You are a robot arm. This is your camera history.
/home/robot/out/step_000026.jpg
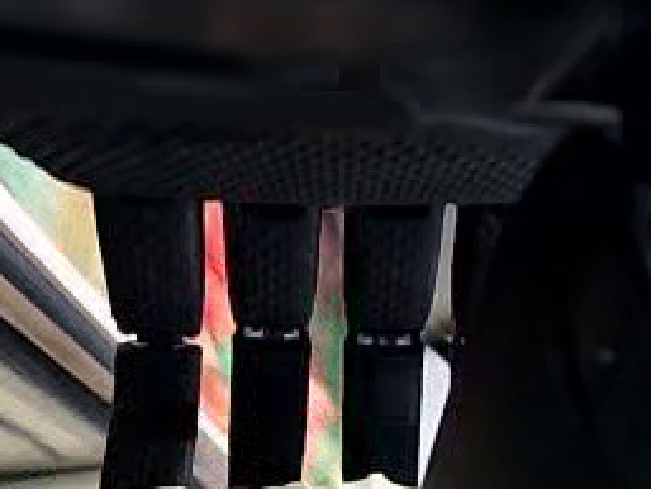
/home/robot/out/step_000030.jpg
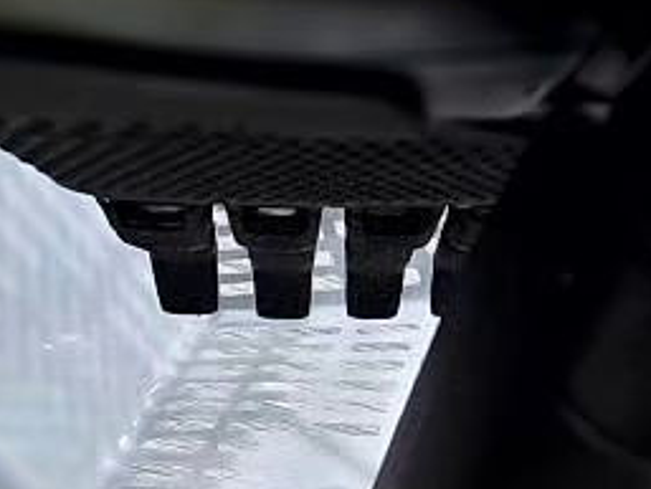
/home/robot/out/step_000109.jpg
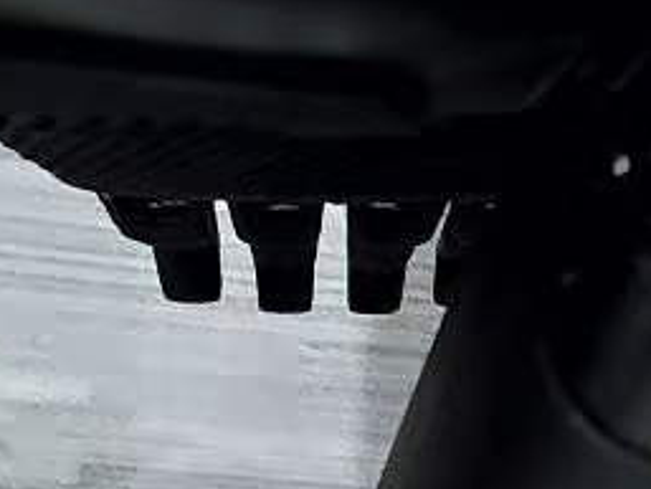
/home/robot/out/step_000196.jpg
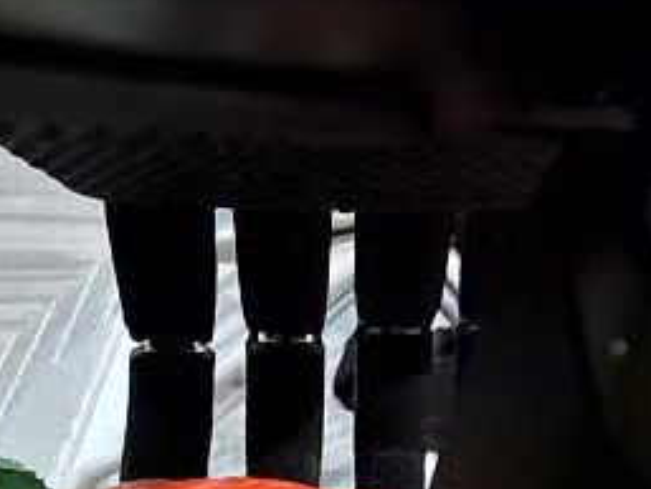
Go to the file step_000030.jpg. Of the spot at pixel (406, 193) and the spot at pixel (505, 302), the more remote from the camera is the spot at pixel (406, 193).
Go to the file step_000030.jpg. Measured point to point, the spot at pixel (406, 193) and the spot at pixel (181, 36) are 31 millimetres apart.
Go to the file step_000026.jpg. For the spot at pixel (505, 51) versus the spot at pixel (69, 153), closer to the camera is the spot at pixel (505, 51).
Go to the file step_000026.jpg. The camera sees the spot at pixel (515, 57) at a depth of 51 millimetres.
